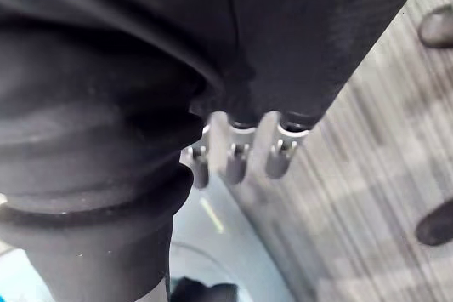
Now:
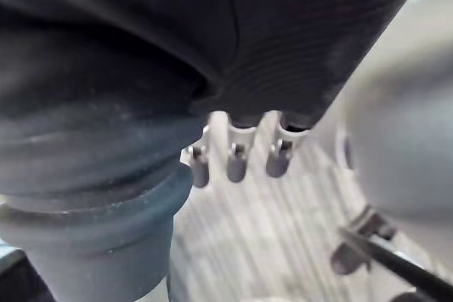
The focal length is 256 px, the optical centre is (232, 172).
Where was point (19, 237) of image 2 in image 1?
on the gripper
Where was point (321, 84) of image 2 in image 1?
on the gripper
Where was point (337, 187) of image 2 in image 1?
out of view
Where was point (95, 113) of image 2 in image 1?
on the gripper
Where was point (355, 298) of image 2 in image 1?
out of view
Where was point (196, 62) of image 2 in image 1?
on the gripper
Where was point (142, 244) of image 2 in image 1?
on the gripper
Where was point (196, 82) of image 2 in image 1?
on the gripper
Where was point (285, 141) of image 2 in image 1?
on the gripper
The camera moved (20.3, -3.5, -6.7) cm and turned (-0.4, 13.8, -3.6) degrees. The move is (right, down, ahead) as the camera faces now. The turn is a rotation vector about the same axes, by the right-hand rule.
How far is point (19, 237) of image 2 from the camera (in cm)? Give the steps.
Same point in image 1: it moves with the camera, so can't triangulate
Depth ≈ 6.0 cm
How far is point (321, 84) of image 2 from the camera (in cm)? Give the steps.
Same point in image 1: it moves with the camera, so can't triangulate
Depth ≈ 8.8 cm
